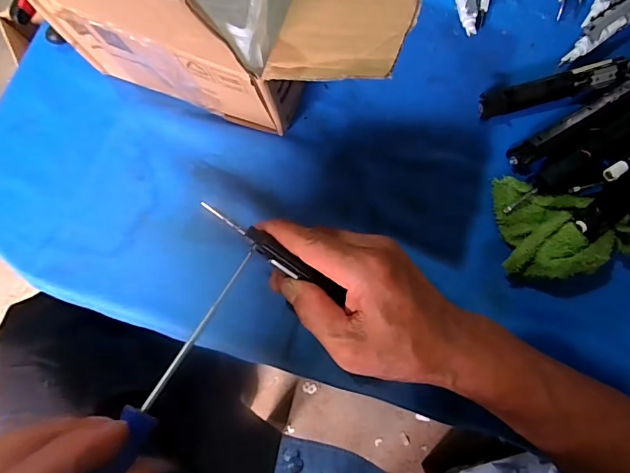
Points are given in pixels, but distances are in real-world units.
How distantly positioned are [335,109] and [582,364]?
0.28m

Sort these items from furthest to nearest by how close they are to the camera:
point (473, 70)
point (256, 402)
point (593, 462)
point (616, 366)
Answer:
1. point (256, 402)
2. point (473, 70)
3. point (616, 366)
4. point (593, 462)

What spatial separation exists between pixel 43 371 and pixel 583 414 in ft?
1.24

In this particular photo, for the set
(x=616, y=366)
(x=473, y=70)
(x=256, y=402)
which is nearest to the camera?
(x=616, y=366)

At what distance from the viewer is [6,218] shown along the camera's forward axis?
1.155 feet

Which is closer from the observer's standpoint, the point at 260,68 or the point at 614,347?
the point at 260,68

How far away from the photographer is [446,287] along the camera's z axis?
313 mm

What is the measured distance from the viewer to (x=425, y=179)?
33.4 cm

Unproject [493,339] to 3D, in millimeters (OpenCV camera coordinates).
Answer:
(116, 66, 263)

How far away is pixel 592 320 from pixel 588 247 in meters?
0.06

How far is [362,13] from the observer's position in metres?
0.23

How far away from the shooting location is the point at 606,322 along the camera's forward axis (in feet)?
1.00

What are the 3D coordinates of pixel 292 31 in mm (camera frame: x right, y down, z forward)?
(-12, -122, 250)

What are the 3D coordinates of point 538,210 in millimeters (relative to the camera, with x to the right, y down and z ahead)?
(180, -21, 316)

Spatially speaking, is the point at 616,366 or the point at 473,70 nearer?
the point at 616,366

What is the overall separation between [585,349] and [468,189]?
0.15 metres

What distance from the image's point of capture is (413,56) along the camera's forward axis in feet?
1.13

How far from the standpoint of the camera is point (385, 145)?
343 millimetres

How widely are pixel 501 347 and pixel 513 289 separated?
0.07 meters

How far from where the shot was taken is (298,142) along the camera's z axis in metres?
0.35

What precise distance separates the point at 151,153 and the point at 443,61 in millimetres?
250

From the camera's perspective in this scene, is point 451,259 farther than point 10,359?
No

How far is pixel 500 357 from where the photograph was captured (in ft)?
0.83
